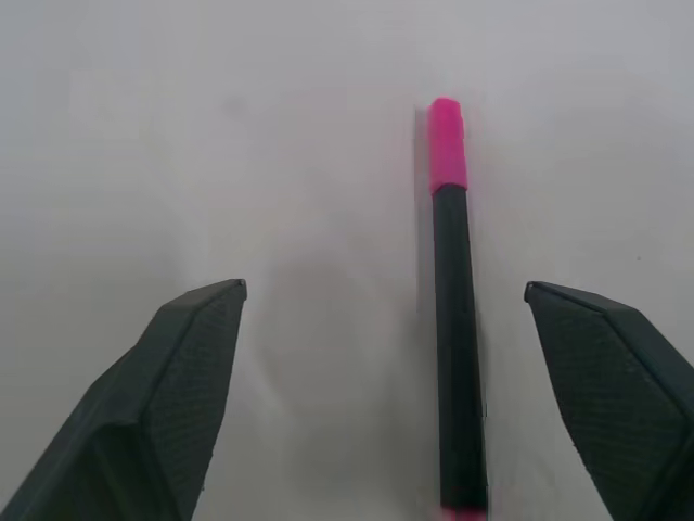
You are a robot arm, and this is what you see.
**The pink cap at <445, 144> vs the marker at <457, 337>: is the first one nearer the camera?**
No.

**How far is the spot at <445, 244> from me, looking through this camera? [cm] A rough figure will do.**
12 cm.

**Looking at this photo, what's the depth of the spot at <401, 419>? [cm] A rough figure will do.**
11 cm.

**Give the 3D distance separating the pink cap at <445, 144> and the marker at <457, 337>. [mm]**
60 mm.

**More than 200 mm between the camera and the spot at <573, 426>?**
No.

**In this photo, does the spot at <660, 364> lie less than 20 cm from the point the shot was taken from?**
Yes.

